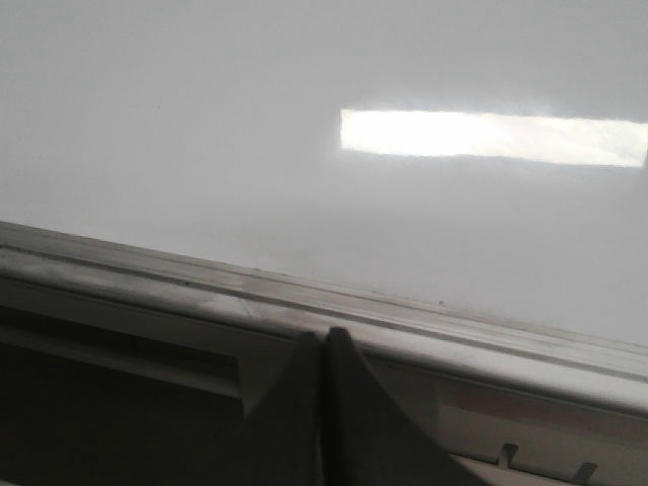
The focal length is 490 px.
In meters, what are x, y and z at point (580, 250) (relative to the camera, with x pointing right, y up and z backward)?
(0.084, -0.006, -0.166)

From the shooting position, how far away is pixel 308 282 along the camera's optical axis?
177 mm

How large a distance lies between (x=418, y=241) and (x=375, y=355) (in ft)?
0.14

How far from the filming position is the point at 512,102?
0.18 meters

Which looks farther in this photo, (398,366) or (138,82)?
(138,82)

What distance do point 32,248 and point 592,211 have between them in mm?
203

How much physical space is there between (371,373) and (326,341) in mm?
16

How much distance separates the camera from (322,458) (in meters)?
0.10

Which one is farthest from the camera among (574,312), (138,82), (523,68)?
(138,82)

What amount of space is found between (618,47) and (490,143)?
0.06 meters

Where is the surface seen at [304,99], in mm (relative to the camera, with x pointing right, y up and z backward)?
(-9, 52, -193)

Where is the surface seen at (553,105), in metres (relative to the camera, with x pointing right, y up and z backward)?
(0.081, 0.045, -0.179)

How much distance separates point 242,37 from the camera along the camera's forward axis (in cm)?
20.3

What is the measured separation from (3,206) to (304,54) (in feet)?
0.44

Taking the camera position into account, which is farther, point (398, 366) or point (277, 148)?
point (277, 148)

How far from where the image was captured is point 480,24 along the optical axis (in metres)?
0.19

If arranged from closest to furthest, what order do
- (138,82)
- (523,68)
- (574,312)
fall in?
(574,312)
(523,68)
(138,82)

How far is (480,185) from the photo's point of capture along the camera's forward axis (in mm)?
176

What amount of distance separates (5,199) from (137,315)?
72 mm

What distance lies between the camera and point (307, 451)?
0.07m

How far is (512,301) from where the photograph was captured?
0.17m

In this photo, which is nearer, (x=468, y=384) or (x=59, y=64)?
(x=468, y=384)

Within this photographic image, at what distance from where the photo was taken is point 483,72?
7.32 inches
